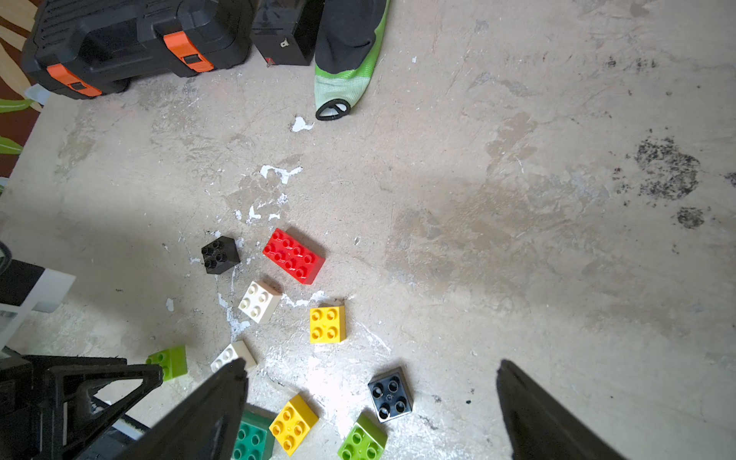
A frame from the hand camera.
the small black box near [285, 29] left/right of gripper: Left
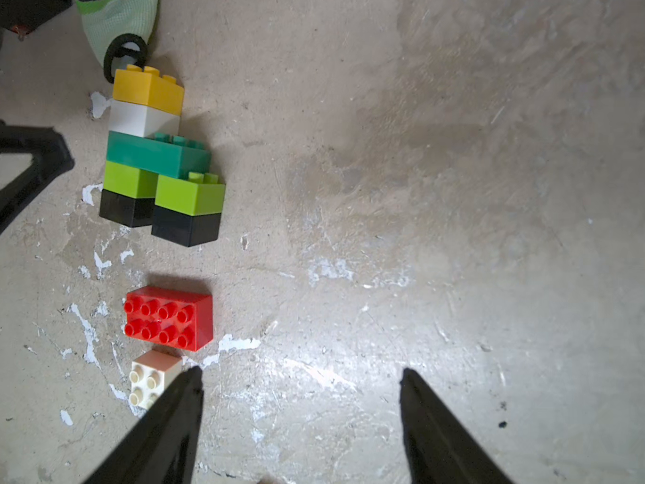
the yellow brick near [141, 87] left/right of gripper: Left
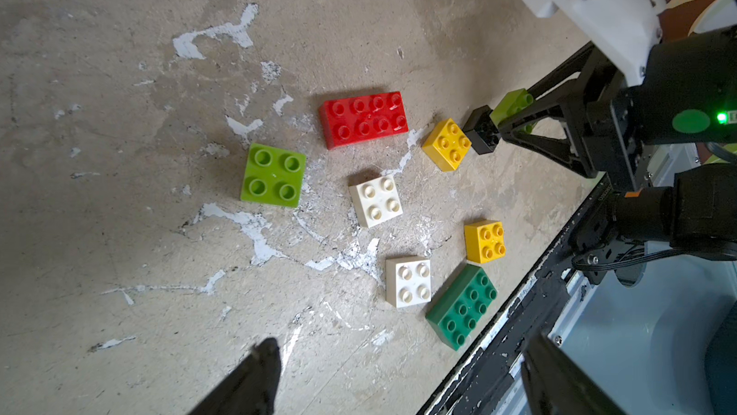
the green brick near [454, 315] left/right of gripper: Right
